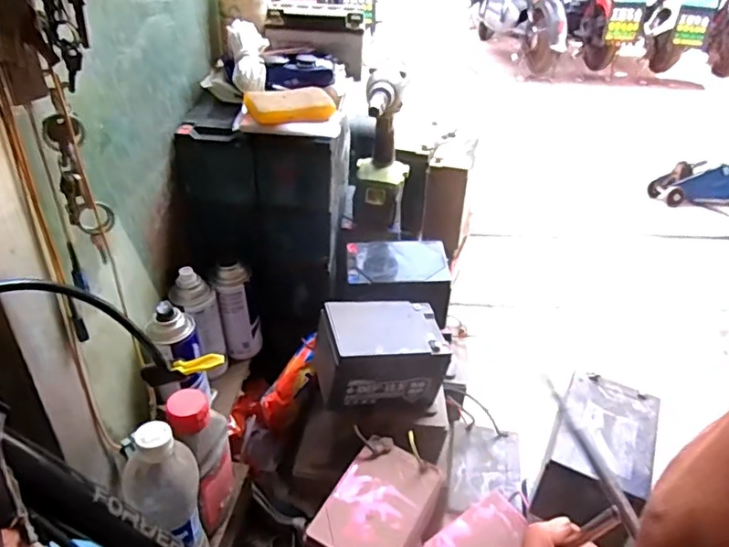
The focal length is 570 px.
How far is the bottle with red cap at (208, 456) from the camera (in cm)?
62.7
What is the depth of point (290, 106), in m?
0.72
